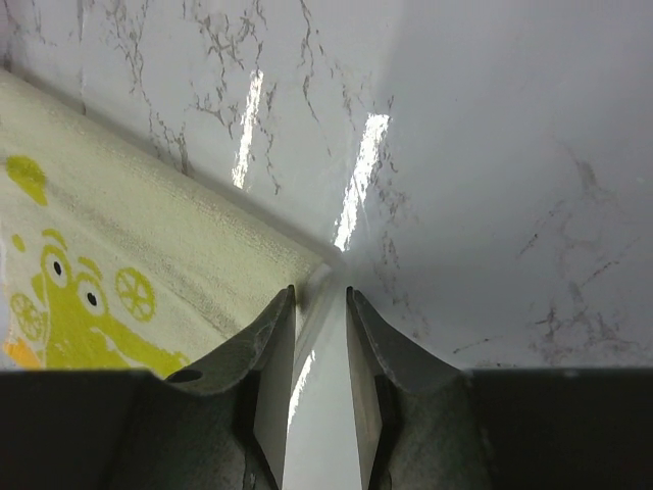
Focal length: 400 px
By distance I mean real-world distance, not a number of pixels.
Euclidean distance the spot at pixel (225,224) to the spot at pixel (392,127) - 83 mm.
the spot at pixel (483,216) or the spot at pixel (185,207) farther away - The spot at pixel (185,207).
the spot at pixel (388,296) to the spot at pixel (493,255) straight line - 40 mm.
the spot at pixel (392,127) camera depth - 127 mm.
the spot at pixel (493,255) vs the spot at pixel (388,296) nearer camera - The spot at pixel (493,255).
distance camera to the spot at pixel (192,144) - 173 mm.
